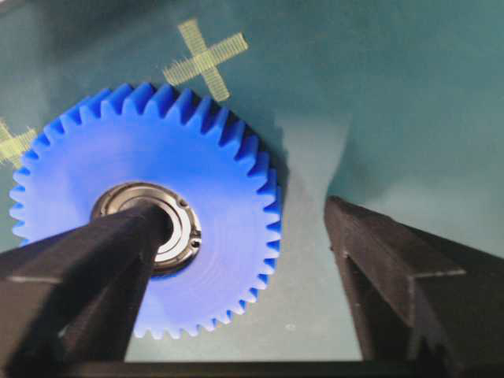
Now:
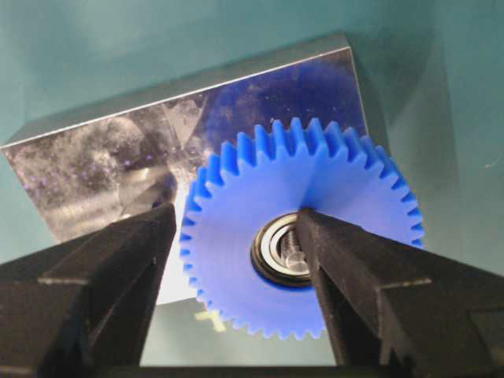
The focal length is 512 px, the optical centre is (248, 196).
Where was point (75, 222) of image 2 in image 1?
out of view
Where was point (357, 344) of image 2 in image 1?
on the gripper
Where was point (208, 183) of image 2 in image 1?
moved
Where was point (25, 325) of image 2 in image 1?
on the gripper
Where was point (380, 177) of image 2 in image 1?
moved
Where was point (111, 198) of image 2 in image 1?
out of view
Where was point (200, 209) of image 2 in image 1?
moved
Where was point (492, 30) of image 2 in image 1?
out of view
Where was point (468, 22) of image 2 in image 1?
out of view
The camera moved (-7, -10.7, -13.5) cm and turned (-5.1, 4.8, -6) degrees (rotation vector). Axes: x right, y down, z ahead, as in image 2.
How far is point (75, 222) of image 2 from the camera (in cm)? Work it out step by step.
In image 1: out of view, so can't triangulate
Estimated depth ≈ 23.4 cm
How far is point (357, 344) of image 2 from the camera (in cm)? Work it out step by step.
In image 1: it moves with the camera, so can't triangulate
Estimated depth ≈ 11.8 cm
